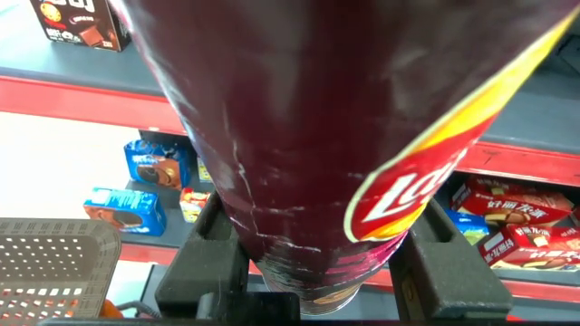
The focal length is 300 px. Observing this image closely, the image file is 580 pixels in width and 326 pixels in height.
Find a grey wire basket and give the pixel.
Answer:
[50,267]

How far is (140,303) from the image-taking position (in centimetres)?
83.5

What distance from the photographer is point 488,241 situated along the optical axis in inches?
28.18

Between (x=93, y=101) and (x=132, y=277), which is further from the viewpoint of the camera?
(x=132, y=277)

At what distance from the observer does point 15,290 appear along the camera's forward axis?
0.28 metres

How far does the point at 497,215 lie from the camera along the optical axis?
71.4cm

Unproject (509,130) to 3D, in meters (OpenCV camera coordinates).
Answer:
(0.289, -0.047, 0.393)

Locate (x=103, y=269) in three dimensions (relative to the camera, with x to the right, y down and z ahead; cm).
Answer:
(-15.3, 8.5, 24.8)

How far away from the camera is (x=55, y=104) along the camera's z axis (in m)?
0.33

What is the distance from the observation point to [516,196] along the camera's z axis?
2.303 feet

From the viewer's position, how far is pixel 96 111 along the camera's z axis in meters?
0.33

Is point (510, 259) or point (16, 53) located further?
point (510, 259)

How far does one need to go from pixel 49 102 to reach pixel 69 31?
90 millimetres

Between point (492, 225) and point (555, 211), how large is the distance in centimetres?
14.1

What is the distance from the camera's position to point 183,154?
2.138 ft

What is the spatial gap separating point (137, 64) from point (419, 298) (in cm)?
38.8

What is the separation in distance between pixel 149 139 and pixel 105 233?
1.399 feet

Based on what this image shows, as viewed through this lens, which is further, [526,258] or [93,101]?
[526,258]
